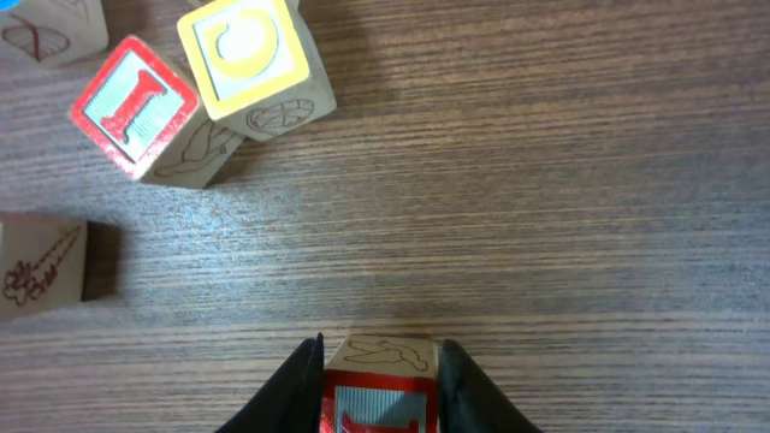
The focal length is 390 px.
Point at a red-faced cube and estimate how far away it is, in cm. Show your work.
Pixel: (137, 110)
Edges: (118, 166), (190, 81)
Apparent span = sqrt((190 - 118)^2 + (166 - 81)^2) = 111 px
Physical span ≈ 3.0 cm
Depth = focal length * physical span / apparent span = 390 * 3.0 / 111 = 10.5 cm
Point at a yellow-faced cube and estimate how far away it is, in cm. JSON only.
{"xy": [247, 40], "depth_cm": 10.1}
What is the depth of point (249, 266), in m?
0.132
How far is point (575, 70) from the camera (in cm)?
11.9
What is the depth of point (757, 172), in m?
0.113
